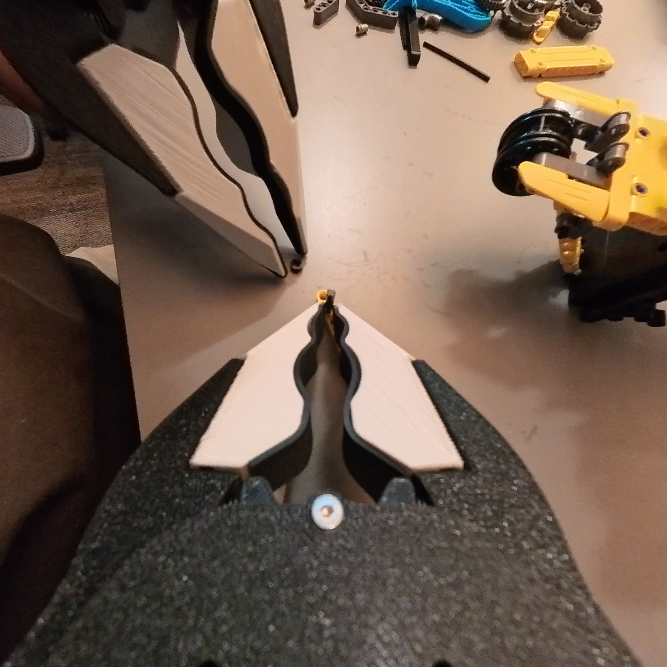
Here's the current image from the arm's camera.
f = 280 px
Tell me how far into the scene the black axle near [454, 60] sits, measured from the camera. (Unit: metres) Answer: 0.238 metres
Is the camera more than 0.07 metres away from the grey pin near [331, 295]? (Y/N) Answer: Y
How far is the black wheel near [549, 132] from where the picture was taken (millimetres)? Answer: 119 millimetres
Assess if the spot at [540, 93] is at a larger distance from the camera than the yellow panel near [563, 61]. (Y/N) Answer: N
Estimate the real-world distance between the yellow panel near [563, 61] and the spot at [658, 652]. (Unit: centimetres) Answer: 40.3 centimetres
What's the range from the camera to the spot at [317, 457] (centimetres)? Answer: 14.2 centimetres
